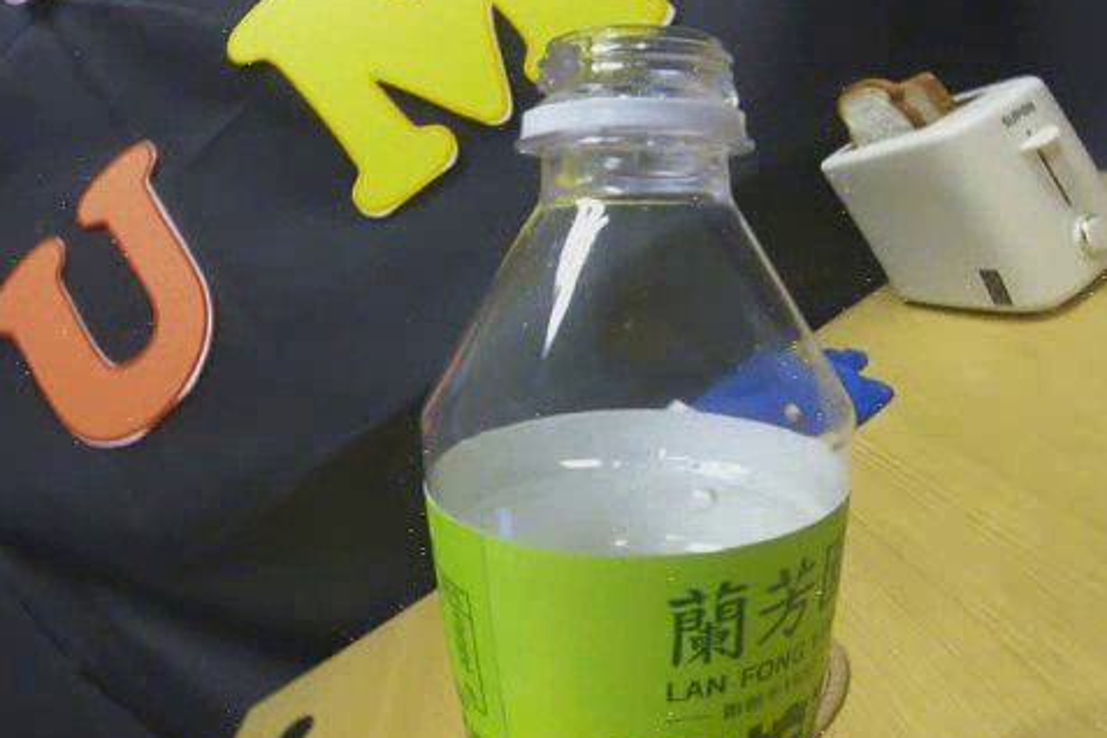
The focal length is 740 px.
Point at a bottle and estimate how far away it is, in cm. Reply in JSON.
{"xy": [634, 414], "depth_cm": 8.5}
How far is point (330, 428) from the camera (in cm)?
61.2
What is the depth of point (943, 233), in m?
0.431
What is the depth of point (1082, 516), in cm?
26.8
